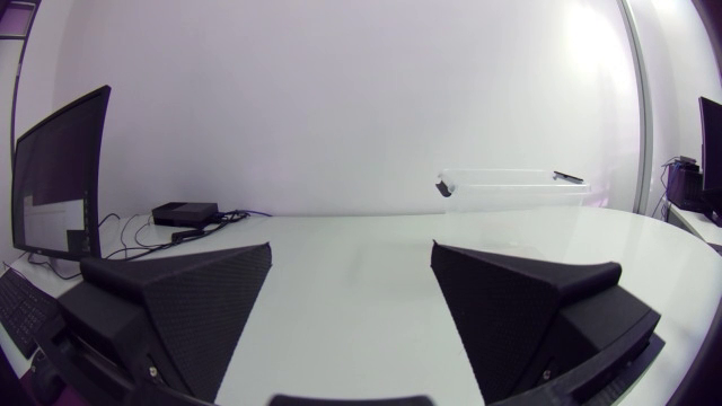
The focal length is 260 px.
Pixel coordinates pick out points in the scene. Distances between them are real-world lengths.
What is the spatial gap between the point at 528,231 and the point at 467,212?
0.38m

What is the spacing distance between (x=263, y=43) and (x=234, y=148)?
36.2 centimetres

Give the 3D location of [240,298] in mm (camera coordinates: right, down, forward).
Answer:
(-36, 38, 73)

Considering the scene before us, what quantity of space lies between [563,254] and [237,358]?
25.53 inches

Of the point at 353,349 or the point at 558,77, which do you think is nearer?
the point at 353,349

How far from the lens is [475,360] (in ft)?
0.20

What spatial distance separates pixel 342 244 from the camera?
1.960 ft

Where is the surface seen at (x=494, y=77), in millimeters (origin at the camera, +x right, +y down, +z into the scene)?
(475, -352, 693)

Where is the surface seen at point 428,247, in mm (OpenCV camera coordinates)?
(177, 145, 553)

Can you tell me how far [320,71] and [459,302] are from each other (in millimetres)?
761

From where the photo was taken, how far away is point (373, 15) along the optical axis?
0.67 m

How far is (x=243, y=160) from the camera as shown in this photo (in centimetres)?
79.8

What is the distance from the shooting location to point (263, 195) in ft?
2.69

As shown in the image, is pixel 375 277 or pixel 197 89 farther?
pixel 197 89

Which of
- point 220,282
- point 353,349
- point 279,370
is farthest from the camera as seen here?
point 353,349

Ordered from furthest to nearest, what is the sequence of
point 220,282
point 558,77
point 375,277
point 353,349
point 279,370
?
point 558,77 → point 375,277 → point 353,349 → point 279,370 → point 220,282

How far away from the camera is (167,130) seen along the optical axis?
78.2cm

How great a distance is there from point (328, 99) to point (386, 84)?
0.18 meters

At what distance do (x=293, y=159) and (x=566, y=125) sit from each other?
1.03 meters

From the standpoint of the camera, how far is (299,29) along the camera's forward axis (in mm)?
691

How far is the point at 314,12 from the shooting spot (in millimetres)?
676

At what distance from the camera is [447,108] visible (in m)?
0.73

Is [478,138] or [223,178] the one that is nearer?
[478,138]
